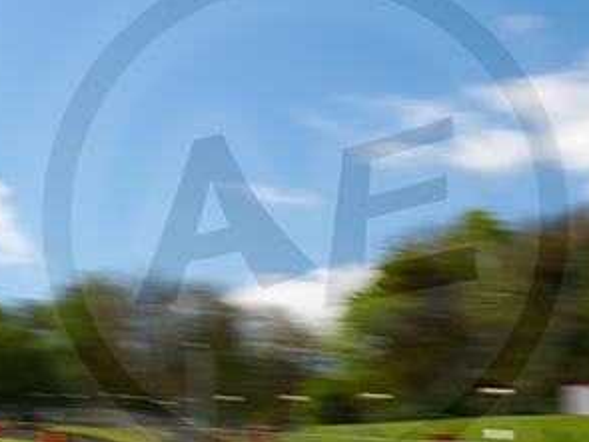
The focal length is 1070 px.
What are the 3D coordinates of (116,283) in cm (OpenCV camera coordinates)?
(-908, 317, 5488)

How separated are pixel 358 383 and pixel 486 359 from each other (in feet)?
25.4

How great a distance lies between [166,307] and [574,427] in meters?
20.0

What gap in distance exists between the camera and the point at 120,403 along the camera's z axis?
201 feet

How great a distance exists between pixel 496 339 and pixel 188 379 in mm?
18615

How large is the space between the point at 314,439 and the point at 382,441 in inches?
124

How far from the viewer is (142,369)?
54808mm

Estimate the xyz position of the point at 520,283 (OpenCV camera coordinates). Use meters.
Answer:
(13.00, 3.58, 61.62)

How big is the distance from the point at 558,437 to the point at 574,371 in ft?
63.9

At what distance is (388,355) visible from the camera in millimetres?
58924

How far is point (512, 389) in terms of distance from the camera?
5886cm

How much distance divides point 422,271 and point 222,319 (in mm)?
19180

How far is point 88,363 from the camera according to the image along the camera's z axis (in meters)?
74.7

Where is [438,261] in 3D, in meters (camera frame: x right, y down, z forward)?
(9.00, 2.51, 66.97)

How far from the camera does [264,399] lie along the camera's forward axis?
5296cm

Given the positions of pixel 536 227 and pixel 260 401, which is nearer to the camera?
pixel 260 401

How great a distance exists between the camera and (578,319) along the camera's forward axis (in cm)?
6153

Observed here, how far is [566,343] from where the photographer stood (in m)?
60.6

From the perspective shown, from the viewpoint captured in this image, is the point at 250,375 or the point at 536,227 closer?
the point at 250,375

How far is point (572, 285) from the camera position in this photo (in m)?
61.5
